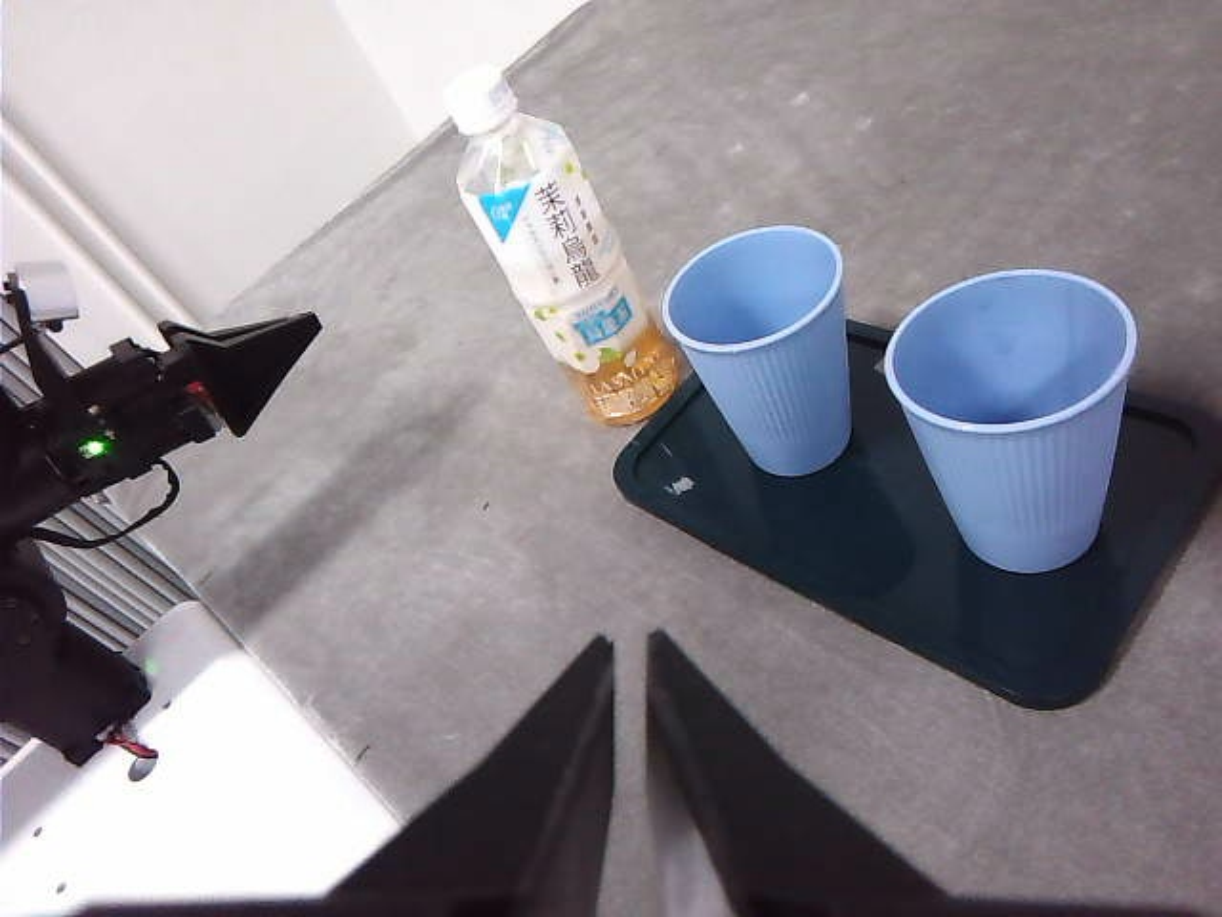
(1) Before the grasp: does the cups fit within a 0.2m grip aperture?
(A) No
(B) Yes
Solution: B
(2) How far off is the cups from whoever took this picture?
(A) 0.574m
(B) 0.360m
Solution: B
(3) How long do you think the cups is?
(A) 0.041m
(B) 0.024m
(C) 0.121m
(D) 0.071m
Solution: C
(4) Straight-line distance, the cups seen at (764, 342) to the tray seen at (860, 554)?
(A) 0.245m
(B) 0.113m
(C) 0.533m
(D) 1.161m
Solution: B
